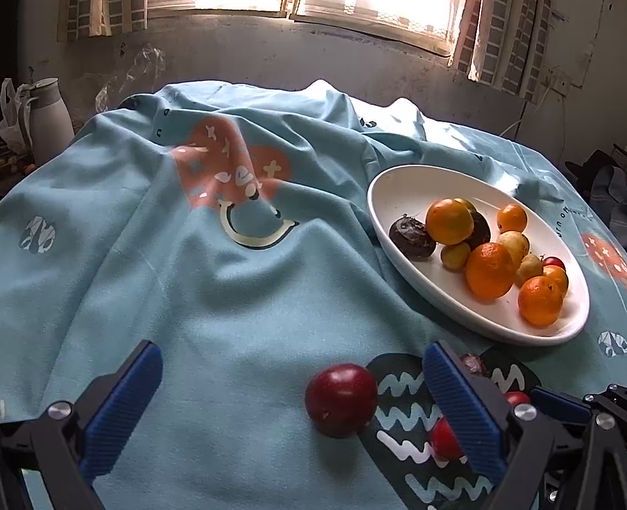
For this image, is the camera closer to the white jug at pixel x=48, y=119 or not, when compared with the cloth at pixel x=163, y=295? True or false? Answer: False.
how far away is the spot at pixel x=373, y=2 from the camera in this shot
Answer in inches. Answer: 31.5 inches.
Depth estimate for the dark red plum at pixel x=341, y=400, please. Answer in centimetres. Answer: 15.0 centimetres.
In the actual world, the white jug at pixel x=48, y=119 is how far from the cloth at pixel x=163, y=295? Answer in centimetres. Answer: 79.3 centimetres.
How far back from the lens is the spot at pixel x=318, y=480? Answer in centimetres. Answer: 14.2 centimetres.
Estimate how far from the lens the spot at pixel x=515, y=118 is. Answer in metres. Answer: 1.017 metres.
